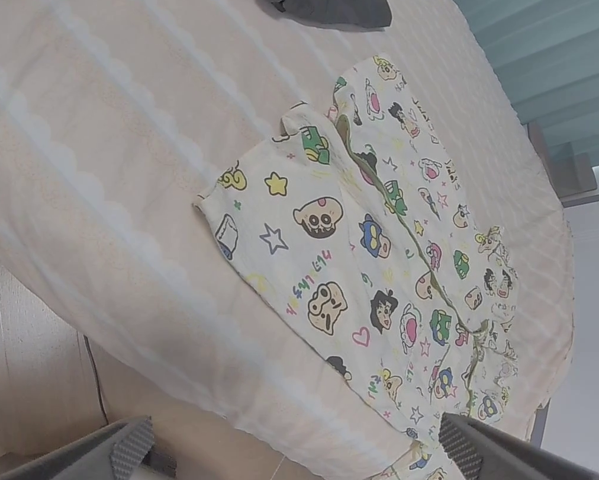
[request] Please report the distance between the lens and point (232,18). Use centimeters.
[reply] 28.7 centimeters
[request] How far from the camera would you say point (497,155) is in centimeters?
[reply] 76.2 centimeters
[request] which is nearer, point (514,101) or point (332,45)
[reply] point (332,45)
